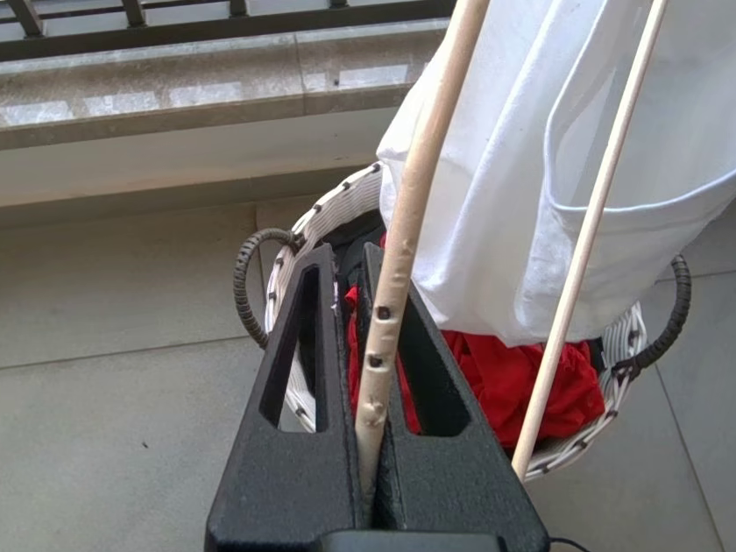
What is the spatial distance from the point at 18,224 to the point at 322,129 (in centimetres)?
56.7

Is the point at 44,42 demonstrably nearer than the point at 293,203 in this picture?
Yes

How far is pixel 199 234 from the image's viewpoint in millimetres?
988

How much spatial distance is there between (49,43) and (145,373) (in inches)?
19.82

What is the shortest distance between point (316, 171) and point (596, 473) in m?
0.660

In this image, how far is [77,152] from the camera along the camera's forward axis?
31.22 inches

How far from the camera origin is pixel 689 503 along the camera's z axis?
93.6 centimetres

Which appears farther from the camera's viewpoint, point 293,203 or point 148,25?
point 293,203

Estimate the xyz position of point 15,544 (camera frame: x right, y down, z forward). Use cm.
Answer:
(-52.1, 39.9, 77.1)

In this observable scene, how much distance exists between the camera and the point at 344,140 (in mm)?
904

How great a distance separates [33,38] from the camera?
69.0 centimetres

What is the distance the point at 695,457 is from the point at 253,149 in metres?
0.851

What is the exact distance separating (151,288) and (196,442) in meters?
0.275

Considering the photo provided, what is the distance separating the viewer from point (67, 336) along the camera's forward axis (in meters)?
0.895

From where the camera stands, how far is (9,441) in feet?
2.703

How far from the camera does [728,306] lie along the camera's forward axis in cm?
105.8

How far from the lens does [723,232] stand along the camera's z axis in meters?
1.105

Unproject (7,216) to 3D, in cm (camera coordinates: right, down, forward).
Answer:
(-62.1, -10.3, 91.3)

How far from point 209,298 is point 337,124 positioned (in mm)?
357

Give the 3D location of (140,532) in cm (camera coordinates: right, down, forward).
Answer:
(-33.6, 38.1, 79.9)
